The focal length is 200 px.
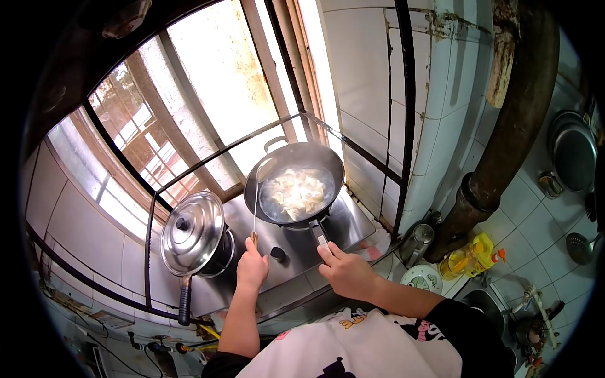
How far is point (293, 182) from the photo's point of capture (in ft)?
2.214

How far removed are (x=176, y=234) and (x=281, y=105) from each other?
2.092 ft

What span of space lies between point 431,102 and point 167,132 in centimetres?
77.7

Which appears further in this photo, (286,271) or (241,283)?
(286,271)

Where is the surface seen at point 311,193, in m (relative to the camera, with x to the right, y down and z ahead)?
(-0.017, 0.013, 0.626)

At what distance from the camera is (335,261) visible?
14.09 inches

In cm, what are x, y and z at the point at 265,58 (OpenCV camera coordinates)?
(-18.4, -47.3, 57.2)

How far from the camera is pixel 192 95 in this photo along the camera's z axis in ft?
1.631

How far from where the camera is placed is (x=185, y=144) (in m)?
0.612

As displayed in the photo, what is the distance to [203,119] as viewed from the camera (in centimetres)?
58.8

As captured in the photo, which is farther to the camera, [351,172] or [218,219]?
[351,172]

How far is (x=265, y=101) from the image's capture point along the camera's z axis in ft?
2.301

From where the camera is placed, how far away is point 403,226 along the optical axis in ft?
1.976

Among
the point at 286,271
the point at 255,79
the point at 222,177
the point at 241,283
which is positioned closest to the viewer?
the point at 241,283

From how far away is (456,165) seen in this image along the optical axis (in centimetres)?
54.1

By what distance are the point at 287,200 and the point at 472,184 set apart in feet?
1.802

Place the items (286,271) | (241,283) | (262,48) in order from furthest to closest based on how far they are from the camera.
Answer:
(286,271) → (262,48) → (241,283)

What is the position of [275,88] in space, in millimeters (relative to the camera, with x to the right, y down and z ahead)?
(-161, -395, 679)

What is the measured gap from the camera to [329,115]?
83.8 cm

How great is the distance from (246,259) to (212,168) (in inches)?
19.62

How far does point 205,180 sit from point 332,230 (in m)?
0.599

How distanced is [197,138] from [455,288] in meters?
1.215

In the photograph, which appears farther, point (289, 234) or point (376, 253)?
point (289, 234)
